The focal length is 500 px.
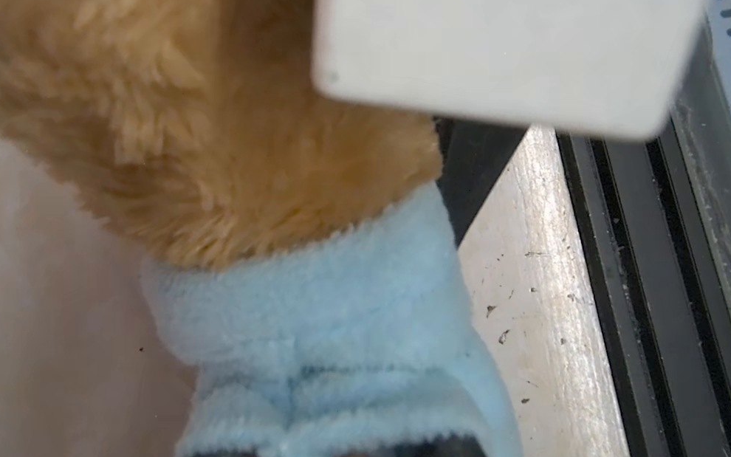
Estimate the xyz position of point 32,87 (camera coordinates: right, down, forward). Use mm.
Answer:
(-44, -18, 61)

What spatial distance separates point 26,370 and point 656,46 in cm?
34.9

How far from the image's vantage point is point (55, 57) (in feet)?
0.192

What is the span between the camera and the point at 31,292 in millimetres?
295

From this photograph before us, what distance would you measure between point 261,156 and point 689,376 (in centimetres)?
29.5

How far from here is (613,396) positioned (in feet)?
0.938

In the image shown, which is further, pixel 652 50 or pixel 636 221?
pixel 636 221

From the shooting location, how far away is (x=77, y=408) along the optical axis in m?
0.291

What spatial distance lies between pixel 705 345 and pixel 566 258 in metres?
0.081

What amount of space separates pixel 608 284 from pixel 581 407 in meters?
0.062

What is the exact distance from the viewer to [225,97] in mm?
66

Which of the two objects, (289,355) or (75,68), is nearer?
(75,68)

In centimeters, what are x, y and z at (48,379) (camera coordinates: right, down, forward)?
(-18.5, 7.9, 29.2)

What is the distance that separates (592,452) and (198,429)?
25.9cm

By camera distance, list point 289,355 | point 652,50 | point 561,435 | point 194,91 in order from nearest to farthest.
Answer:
point 652,50 < point 194,91 < point 289,355 < point 561,435

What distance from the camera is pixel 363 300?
8.5cm

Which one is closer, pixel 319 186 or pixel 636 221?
pixel 319 186

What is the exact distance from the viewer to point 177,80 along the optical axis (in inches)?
2.41

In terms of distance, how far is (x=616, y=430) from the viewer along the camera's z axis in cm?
28.5

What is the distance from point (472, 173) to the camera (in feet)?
0.383

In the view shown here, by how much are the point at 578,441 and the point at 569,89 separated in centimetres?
28.2

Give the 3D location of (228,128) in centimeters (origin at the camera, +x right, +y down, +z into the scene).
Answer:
(-1.9, -1.4, 6.7)

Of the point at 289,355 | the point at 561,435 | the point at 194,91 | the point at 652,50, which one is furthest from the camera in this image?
the point at 561,435
